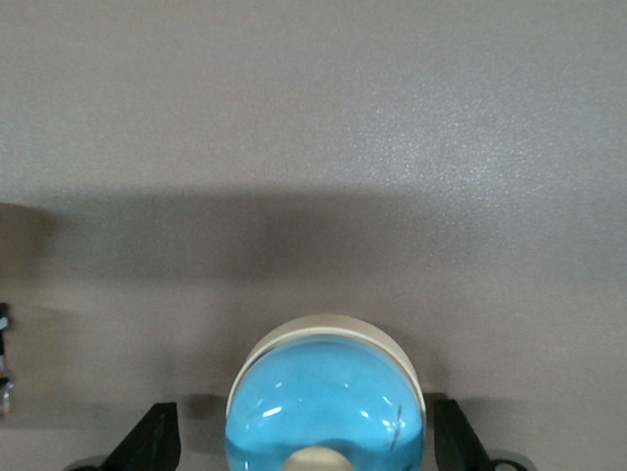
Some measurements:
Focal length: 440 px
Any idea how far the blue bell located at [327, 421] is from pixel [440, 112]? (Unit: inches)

Roughly 3.8 inches in a straight line.

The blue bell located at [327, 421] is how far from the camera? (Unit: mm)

Estimated at 111 millimetres.

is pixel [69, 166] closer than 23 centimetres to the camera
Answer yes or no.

Yes.

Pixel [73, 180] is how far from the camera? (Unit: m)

I'd say 0.146 metres.

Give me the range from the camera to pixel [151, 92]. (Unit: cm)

Roughly 14.1 centimetres from the viewpoint.

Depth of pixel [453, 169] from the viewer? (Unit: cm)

Roughly 13.6 centimetres.

